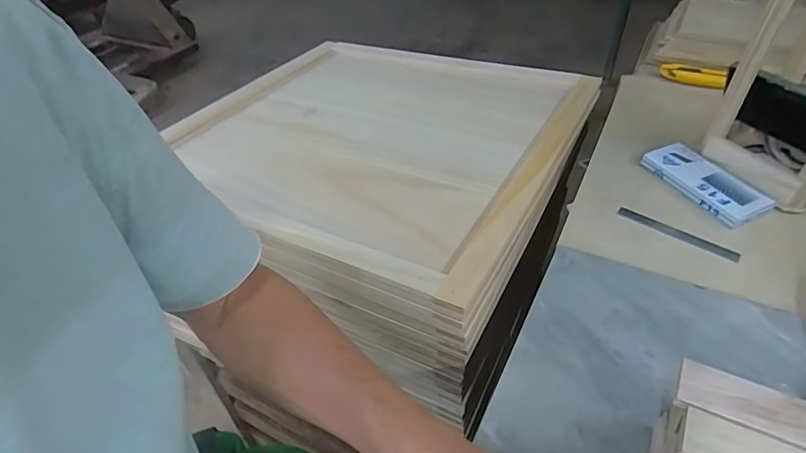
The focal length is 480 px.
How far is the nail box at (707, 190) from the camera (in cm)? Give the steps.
Opposite edges: (650, 151), (757, 217)
Real span ~ 13.8 cm
Span in the image = sqrt((757 - 650)**2 + (217 - 151)**2) = 126 px
Distance = focal length * real span / span in the image = 480 * 13.8 / 126 = 52.6 cm
